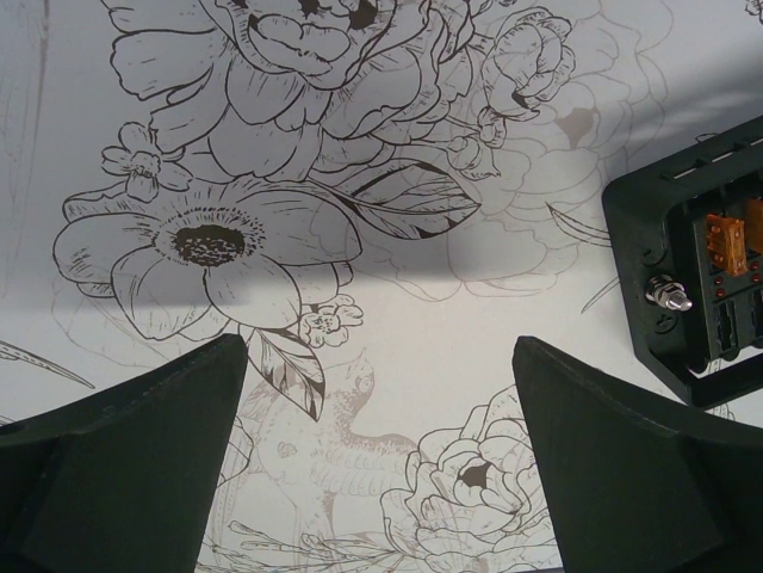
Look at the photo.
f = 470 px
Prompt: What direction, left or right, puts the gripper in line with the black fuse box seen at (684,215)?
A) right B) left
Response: A

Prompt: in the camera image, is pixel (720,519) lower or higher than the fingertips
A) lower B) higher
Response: A

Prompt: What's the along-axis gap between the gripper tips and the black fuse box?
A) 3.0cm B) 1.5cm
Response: A

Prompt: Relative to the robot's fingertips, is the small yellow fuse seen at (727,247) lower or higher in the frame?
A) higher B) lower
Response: A

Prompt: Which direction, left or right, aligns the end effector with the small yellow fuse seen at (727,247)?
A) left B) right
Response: B

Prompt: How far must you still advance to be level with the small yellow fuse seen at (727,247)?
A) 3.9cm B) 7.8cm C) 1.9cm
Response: C

